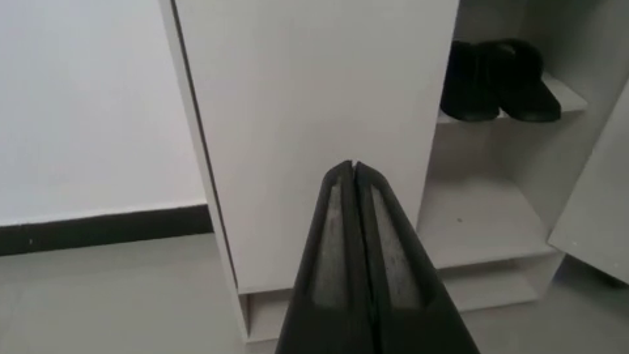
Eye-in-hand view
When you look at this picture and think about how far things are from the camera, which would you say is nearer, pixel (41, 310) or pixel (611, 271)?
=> Pixel (611, 271).
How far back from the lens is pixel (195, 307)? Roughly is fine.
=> Approximately 83 cm.
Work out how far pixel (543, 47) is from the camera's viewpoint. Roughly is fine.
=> Approximately 76 cm.
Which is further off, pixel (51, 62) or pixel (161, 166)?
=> Pixel (161, 166).
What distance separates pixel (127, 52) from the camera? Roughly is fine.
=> Approximately 70 cm.
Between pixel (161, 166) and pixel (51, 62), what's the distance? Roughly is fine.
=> Approximately 26 cm.
